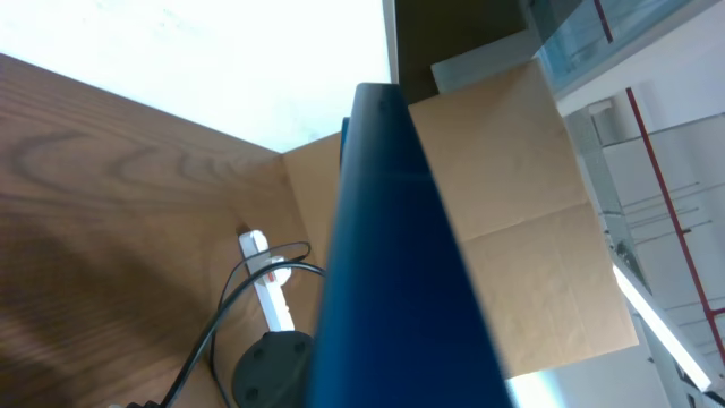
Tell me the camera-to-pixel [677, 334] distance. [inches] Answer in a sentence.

In camera coordinates, pixel [677, 334] has a depth of 93.5 inches.

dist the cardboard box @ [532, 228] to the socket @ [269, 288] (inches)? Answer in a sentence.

The 3D distance between the cardboard box @ [532, 228] and the socket @ [269, 288] comes to 28.0 inches.

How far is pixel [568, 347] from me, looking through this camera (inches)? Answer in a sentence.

From the viewpoint of this photo, pixel [568, 347] is 38.7 inches away.

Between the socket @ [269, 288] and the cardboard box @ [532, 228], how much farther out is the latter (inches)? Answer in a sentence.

From the viewpoint, the cardboard box @ [532, 228] is farther than the socket @ [269, 288] by approximately 13.0 inches.

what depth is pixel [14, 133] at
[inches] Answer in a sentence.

The distance from the camera to pixel [14, 133] is 12.5 inches.

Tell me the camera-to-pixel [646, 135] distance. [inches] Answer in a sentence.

From the viewpoint of this photo, pixel [646, 135] is 107.7 inches away.

